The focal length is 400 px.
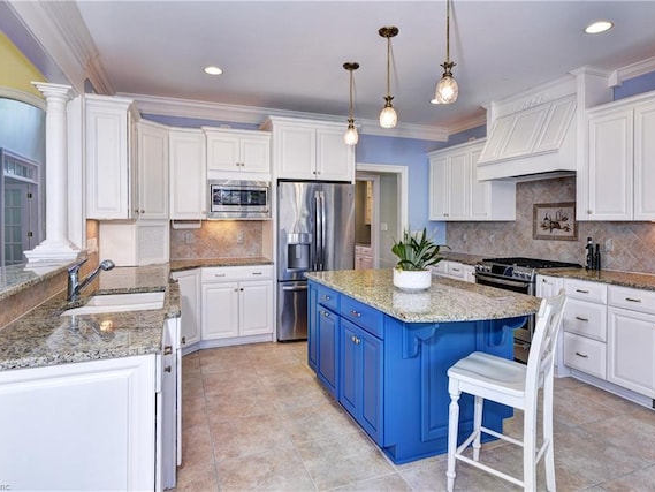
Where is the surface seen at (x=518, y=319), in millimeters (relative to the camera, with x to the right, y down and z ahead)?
(1083, 417, 2252)

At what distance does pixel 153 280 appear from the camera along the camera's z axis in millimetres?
3118

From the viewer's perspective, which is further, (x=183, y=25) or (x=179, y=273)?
(x=179, y=273)

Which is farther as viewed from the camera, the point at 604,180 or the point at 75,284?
the point at 604,180

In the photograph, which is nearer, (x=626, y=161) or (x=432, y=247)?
(x=432, y=247)

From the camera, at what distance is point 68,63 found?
9.11 ft

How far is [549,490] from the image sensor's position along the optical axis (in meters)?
1.93

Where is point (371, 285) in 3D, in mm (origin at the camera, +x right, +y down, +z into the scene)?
(299, 265, 2727)

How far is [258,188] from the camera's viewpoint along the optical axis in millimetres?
4507

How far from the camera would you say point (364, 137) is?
17.5ft

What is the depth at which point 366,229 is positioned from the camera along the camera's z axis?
7654 mm

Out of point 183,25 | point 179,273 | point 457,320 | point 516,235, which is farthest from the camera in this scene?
point 516,235

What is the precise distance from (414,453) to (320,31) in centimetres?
280

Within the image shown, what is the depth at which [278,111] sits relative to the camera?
4.85m

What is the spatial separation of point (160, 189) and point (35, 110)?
1.24 m

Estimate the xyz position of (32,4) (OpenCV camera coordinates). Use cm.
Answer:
(-149, -122, 208)

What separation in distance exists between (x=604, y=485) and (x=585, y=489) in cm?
12

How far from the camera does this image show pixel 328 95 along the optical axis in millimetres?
4251

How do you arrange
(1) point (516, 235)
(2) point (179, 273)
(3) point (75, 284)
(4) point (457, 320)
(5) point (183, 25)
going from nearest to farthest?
(4) point (457, 320) → (3) point (75, 284) → (5) point (183, 25) → (2) point (179, 273) → (1) point (516, 235)

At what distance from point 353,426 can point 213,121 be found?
12.3 feet

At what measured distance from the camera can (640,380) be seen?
2.82m

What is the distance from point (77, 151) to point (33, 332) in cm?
190

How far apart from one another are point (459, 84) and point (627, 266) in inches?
89.2
